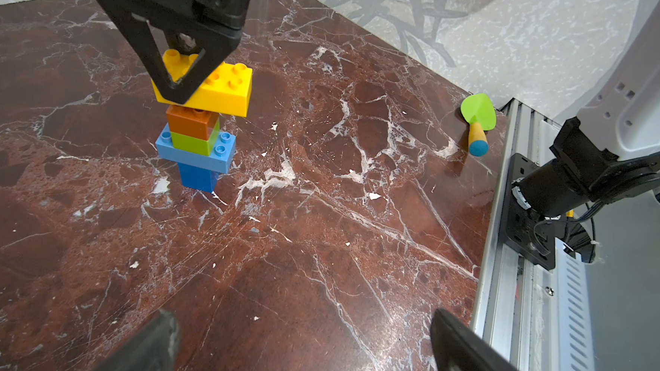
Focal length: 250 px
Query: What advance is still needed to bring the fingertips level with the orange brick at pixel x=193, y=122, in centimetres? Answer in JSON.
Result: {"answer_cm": 13.7}
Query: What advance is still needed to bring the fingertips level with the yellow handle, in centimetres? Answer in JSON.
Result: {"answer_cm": 31.8}
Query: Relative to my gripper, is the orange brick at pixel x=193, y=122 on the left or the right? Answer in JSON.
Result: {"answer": "left"}
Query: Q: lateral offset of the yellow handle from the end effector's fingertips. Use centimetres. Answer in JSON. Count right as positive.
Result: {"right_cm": 27.0}
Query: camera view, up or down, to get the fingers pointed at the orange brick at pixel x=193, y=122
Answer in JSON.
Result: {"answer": "up"}
